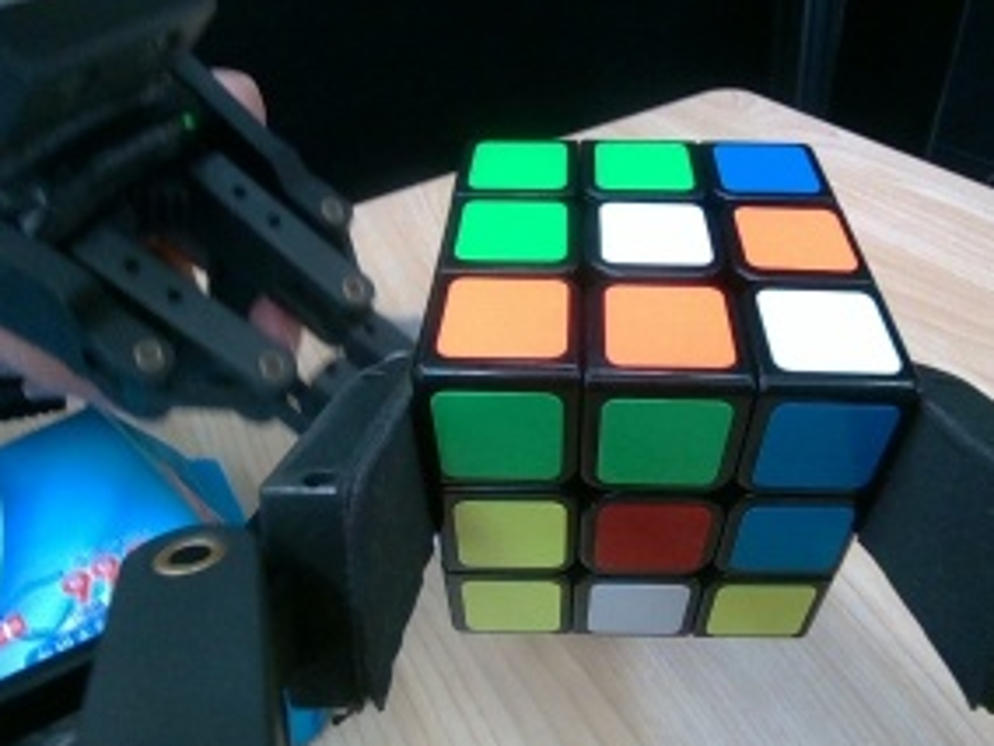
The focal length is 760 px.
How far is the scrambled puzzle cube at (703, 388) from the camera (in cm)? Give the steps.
Real size ≈ 4.8 cm
Opposite edges: (418, 388), (911, 388)
Size in the image = 911 - 418 = 493 px
Depth = focal length * real size / size in the image = 760 * 4.8 / 493 = 7.4 cm
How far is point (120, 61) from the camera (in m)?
0.133
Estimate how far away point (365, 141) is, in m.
0.788
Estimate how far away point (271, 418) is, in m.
0.158
